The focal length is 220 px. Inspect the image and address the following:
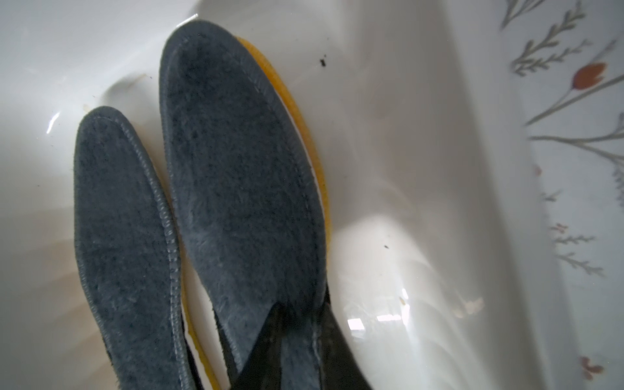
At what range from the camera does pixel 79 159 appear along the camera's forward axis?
128mm

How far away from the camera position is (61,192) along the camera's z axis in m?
0.150

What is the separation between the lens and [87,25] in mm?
98

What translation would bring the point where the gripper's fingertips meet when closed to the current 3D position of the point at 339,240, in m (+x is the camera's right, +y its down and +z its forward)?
(0.020, -0.026, 0.024)

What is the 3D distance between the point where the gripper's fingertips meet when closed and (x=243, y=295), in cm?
2.8

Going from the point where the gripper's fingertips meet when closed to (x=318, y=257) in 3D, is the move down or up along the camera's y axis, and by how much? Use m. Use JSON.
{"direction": "up", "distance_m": 0.027}

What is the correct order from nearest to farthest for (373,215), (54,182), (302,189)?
(302,189) < (373,215) < (54,182)

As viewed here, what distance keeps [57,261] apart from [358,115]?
0.211m

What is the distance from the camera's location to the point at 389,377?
0.128 m

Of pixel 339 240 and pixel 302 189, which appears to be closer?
pixel 302 189

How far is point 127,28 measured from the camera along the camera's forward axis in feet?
0.341

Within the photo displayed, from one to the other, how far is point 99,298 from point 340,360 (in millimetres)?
154

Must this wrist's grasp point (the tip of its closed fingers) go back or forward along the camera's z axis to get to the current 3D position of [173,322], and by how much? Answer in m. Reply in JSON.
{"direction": "forward", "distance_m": 0.026}

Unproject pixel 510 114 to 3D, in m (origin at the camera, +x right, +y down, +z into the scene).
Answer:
(0.089, -0.031, 0.093)

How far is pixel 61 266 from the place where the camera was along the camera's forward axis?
14.9 centimetres

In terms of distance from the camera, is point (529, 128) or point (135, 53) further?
point (135, 53)

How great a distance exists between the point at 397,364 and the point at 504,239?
8.5cm

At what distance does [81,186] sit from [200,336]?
0.382ft

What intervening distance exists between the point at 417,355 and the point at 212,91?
0.161 meters

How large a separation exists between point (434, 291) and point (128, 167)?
0.168 meters

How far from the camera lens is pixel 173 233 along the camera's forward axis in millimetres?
116

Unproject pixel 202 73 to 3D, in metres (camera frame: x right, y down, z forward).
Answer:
(-0.041, -0.045, 0.089)

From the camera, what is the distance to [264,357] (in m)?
0.065

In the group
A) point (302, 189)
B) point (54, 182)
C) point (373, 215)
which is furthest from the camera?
point (54, 182)

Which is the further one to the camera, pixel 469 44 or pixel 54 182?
pixel 54 182

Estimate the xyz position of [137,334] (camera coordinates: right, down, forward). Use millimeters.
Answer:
(-97, 79, 129)

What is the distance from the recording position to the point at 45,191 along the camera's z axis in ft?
0.474
